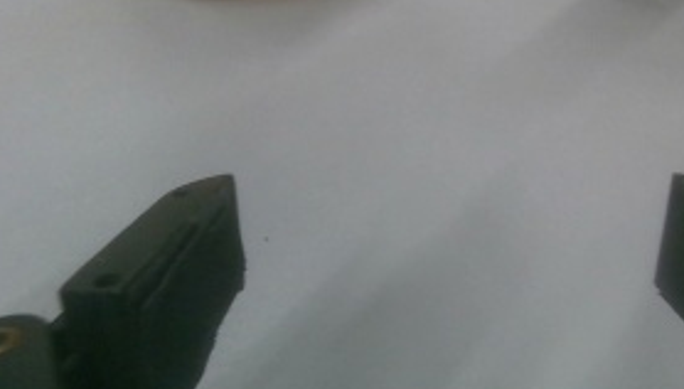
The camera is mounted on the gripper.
Given 5 cm, is the spot at pixel [557, 385] nearer the camera than that? Write 1 for yes and 0 for no. 0
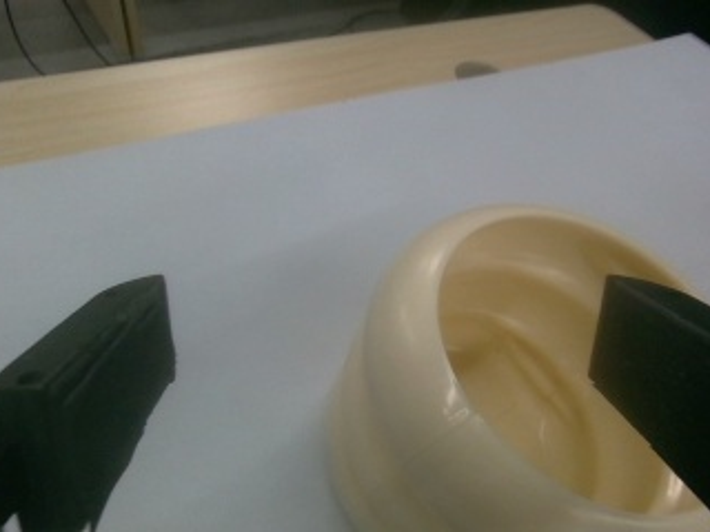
Given 71 cm, is the spot at pixel [16, 63] nearer the camera than that? Write 1 for yes and 0 for no. 0
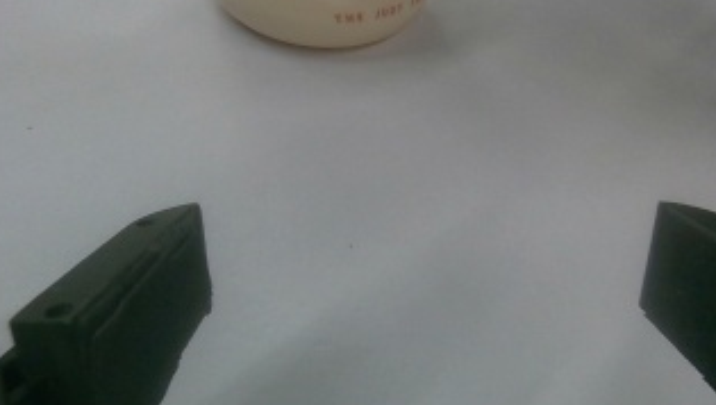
Given 7 cm, is the spot at pixel [39, 153] nearer the camera than that? Write 1 for yes and 0 for no. 0
